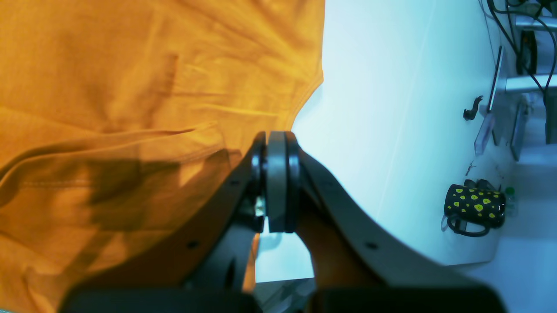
Prompt: Point (29, 273) — depth? Round it.
Response: around 5 in

Prompt: Point (401, 124) — depth? Round it.
Response: around 15 in

Prompt: Point (483, 64) — depth? Round it.
Response: around 25 in

Prompt: Point (309, 214) — depth? Round it.
Response: around 3 in

Prompt: Point (474, 177) — depth? Round it.
Response: around 28 in

Prompt: Point (462, 92) — depth? Round it.
Response: around 22 in

Prompt: Find the depth of point (163, 190). Round it.
Response: around 6 in

